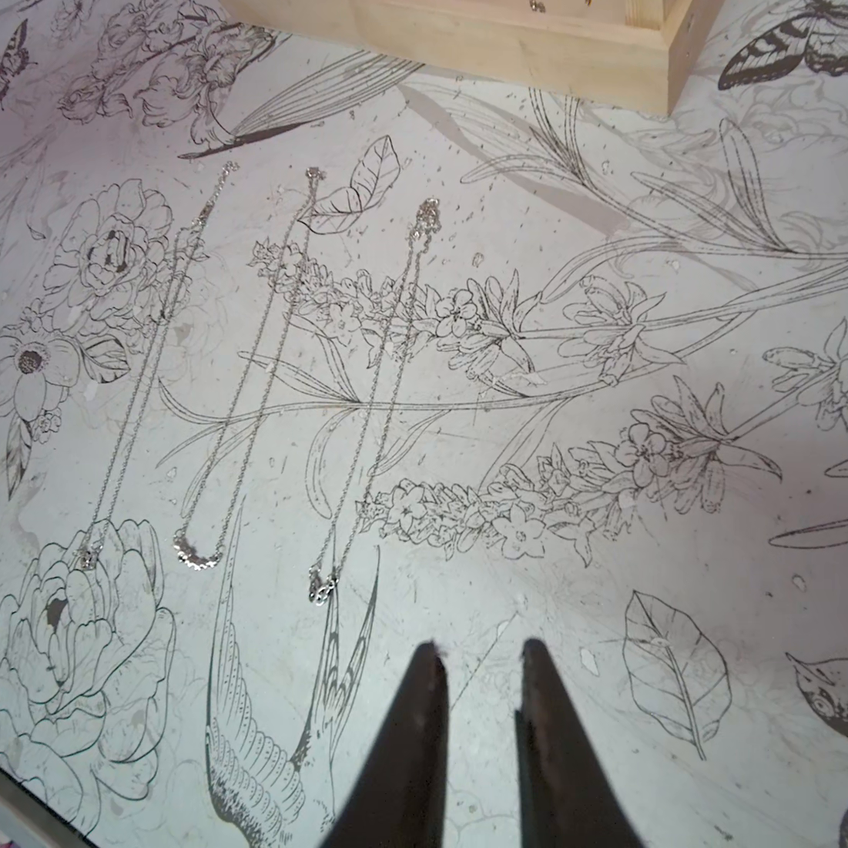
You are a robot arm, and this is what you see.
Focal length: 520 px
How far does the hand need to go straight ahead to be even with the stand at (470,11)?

217 mm.

